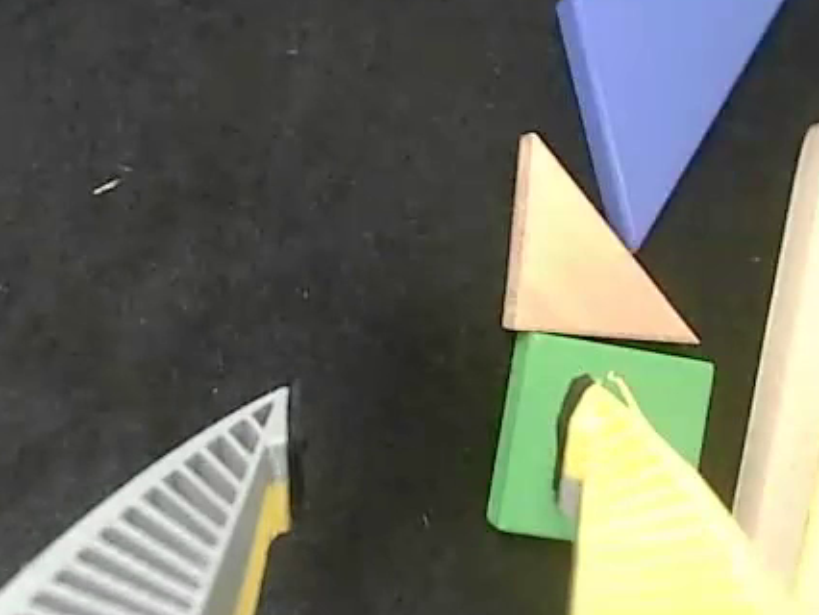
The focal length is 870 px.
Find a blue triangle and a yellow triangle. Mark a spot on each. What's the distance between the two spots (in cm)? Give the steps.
Blue triangle: pixel (660, 43), depth ≈ 15.4 cm
Yellow triangle: pixel (575, 279), depth ≈ 15.5 cm
Difference across the image ≈ 4.4 cm
Depth difference = 15.5 − 15.4 = 0.1 cm
Total distance = √(difference across the image² + depth difference²) = √(4.4² + 0.1²) = 4.4 cm
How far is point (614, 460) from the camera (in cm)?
11.7
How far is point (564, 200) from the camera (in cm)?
15.4
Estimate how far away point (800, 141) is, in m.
0.164
